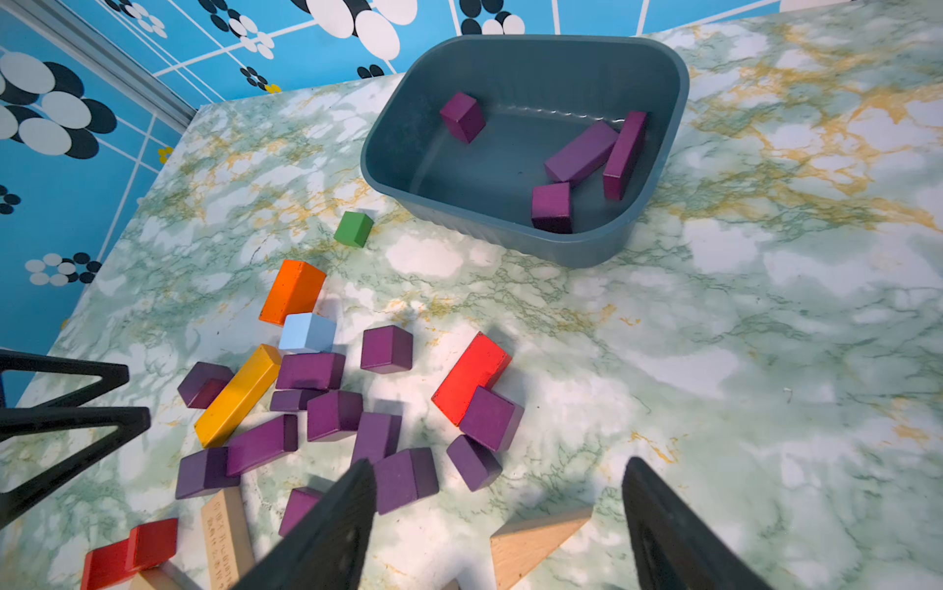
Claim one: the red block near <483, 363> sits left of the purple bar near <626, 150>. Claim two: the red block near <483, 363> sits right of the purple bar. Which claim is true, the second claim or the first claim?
The first claim
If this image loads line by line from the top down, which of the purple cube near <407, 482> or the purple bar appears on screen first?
The purple bar
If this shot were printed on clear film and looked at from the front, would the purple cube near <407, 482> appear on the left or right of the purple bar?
Left
